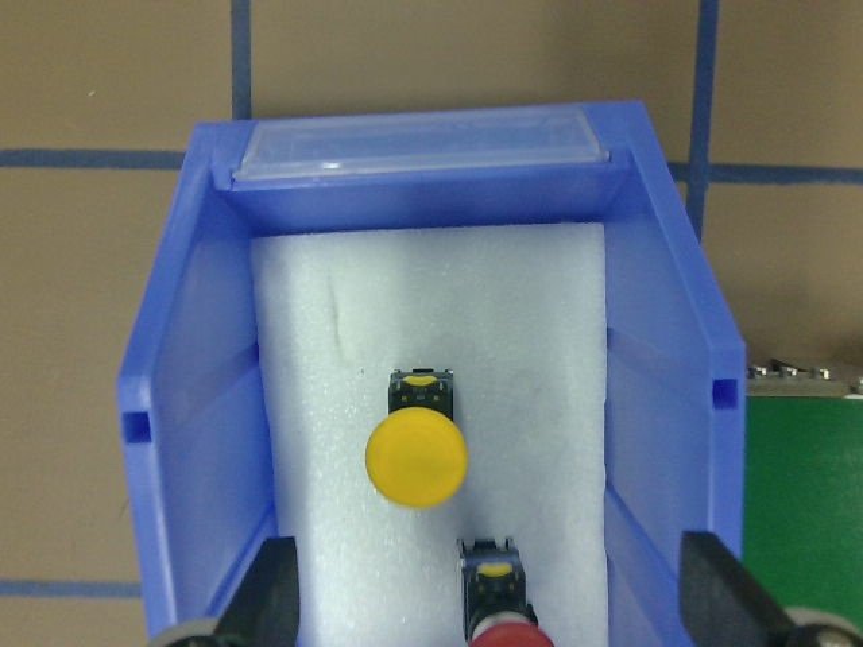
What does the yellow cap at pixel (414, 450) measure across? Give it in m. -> 0.038 m.
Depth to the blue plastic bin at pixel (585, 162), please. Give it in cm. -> 25.8 cm.
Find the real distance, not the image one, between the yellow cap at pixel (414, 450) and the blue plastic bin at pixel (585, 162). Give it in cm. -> 13.6 cm.
